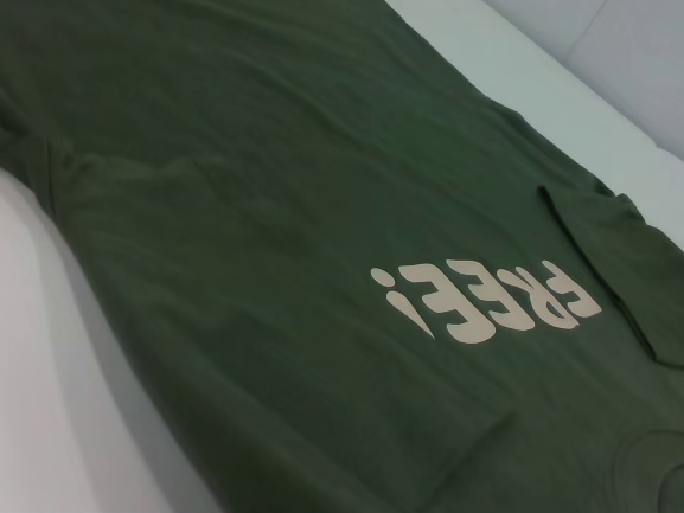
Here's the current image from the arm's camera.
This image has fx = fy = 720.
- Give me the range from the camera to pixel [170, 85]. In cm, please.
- That's 41 cm.
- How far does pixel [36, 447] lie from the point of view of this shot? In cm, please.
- Estimated at 21 cm.
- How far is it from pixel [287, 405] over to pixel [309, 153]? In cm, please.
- That's roughly 20 cm.
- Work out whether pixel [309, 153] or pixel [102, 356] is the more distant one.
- Pixel [309, 153] lies farther out.
